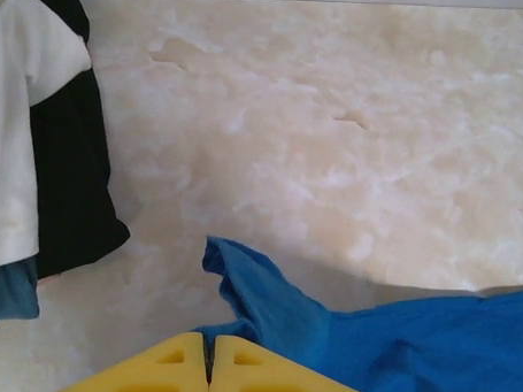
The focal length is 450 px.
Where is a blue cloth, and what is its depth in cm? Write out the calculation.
Location: (8, 294)
Endpoints: (7, 264), (10, 318)
Size in pixels = √((10 - 7)² + (318 - 264)²) = 54 px
Real size ≈ 3.0 cm
Depth = focal length × real size / size in pixels = 450 × 3.0 / 54 = 25.0 cm
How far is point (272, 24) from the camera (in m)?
0.39
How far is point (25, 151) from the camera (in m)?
0.25
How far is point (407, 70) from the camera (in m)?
0.39
